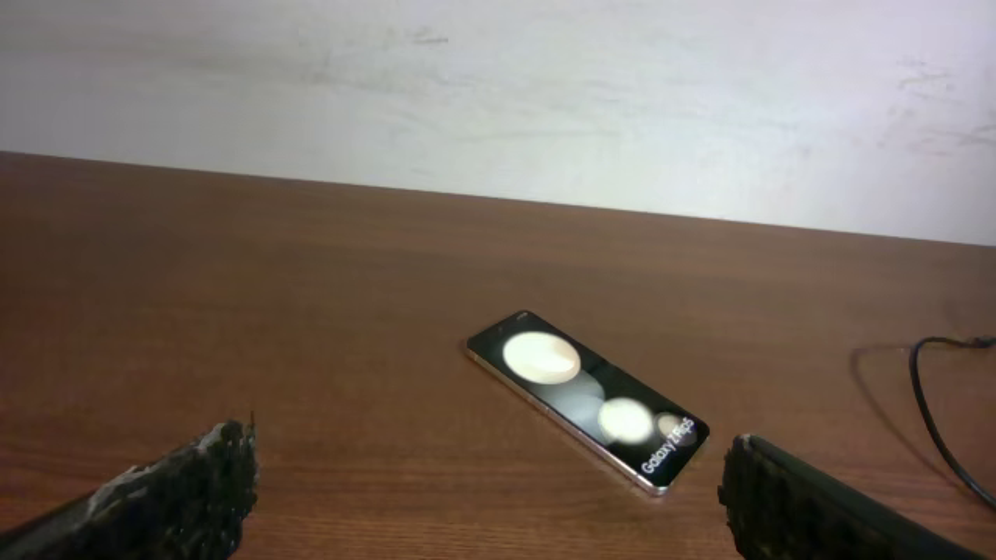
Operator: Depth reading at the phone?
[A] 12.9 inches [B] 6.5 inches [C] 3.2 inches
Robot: A
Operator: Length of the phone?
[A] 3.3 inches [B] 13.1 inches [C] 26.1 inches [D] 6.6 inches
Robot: D
